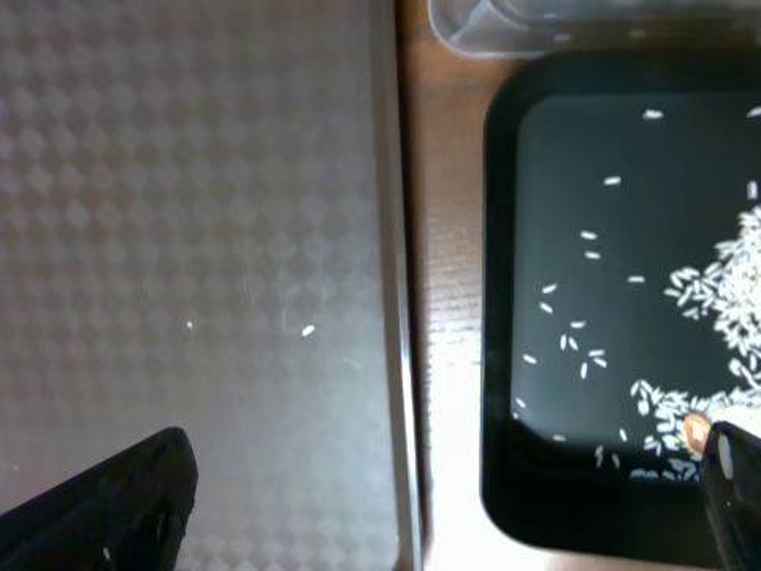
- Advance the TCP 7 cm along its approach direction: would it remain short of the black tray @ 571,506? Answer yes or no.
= Yes
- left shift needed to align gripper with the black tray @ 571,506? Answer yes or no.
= No
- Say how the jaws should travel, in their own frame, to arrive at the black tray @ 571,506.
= Right by 5.8 cm, down by 11.1 cm, forward by 9.2 cm
